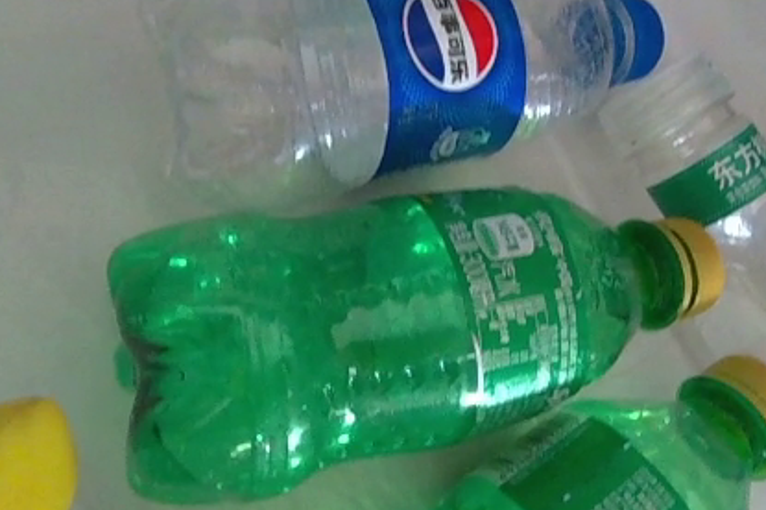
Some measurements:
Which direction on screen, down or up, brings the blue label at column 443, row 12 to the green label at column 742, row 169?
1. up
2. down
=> 2
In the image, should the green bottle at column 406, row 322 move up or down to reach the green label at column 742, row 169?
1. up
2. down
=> 1
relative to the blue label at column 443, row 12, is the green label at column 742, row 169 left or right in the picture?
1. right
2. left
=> 1
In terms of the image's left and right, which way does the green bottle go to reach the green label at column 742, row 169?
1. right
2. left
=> 1
